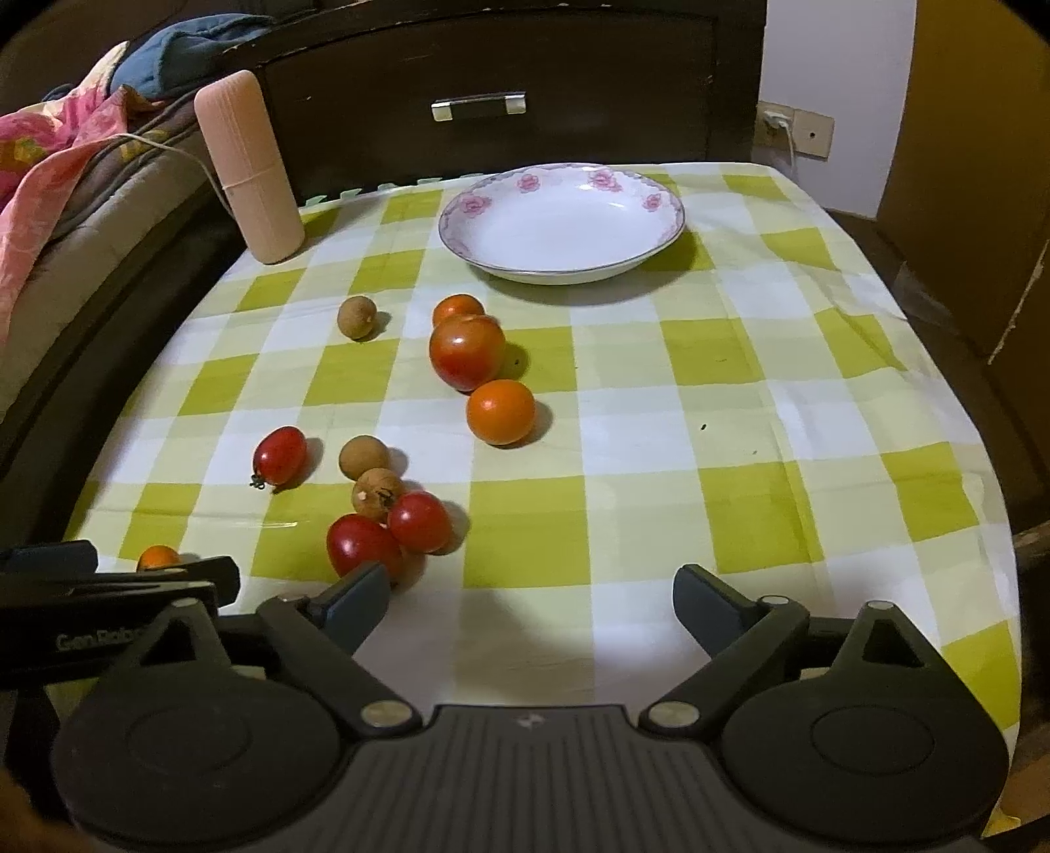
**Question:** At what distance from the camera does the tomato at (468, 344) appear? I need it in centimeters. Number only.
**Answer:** 25.0

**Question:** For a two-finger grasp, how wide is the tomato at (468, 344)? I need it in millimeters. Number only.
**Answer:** 40

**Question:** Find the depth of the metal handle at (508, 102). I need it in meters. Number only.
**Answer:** 0.371

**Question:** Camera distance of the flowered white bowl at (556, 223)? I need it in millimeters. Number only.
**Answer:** 366

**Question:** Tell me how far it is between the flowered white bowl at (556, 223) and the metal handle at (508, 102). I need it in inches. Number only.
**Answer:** 5.9

